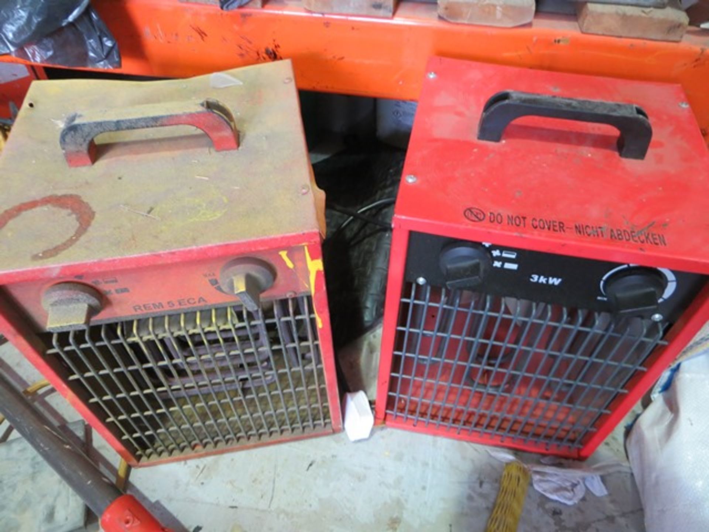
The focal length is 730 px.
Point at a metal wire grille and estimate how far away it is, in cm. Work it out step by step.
Location: (201, 377)
Endpoints: (69, 379), (322, 374)
Apparent span = √((322 - 69)² + (379 - 374)²) = 253 px
True span ≈ 24.0 cm
Depth = focal length · true span / apparent span = 730 · 24.0 / 253 = 69.2 cm
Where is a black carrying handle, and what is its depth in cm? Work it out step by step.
Location: (568, 111)
Endpoints: (483, 108), (651, 128)
Apparent span = √((651 - 483)² + (128 - 108)²) = 169 px
True span ≈ 12.8 cm
Depth = focal length · true span / apparent span = 730 · 12.8 / 169 = 55.3 cm
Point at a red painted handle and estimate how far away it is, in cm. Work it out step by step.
Location: (142, 119)
Endpoints: (60, 135), (233, 118)
Apparent span = √((233 - 60)² + (135 - 118)²) = 174 px
True span ≈ 13.4 cm
Depth = focal length · true span / apparent span = 730 · 13.4 / 174 = 56.2 cm
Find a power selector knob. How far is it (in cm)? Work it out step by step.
Location: (635, 290)
Endpoints: (605, 295), (666, 285)
Apparent span = √((666 - 605)² + (295 - 285)²) = 62 px
True span ≈ 4.5 cm
Depth = focal length · true span / apparent span = 730 · 4.5 / 62 = 53.0 cm
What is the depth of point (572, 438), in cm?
75.6
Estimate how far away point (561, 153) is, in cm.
57.9
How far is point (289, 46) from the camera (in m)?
0.71
